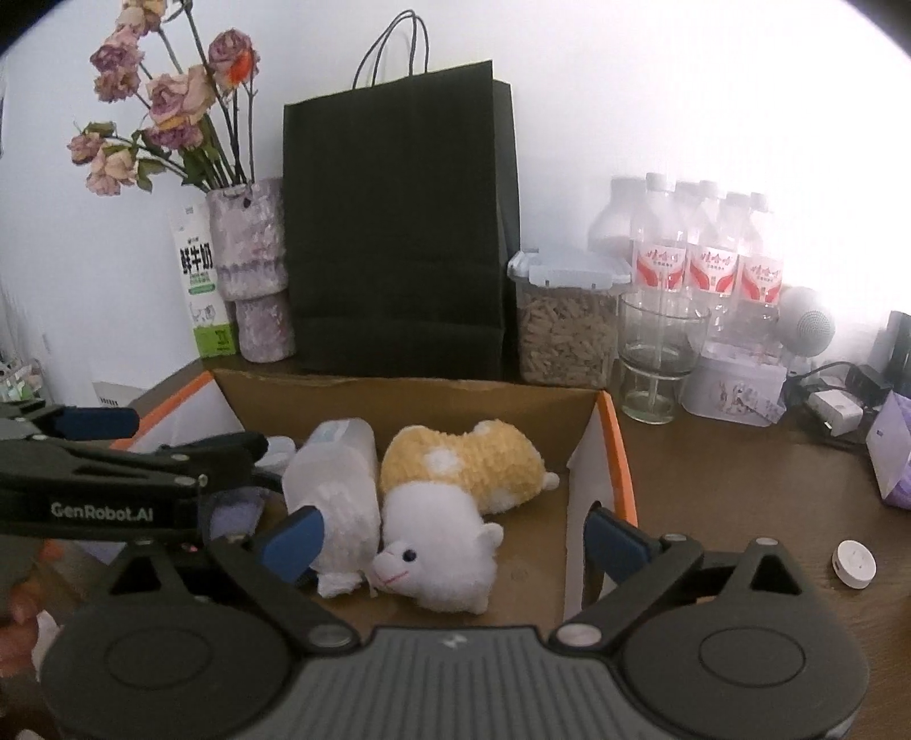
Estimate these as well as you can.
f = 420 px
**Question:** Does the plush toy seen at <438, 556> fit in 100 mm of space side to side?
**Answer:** yes

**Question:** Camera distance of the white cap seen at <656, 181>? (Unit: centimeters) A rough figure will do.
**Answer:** Depth: 36 cm.

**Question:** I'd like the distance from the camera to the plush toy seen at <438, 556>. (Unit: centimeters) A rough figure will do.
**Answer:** The camera is 19 cm from the plush toy seen at <438, 556>.

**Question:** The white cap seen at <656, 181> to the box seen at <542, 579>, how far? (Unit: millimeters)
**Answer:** Roughly 391 mm in a straight line.

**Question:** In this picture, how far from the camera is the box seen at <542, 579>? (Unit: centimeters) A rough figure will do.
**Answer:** About 23 cm.

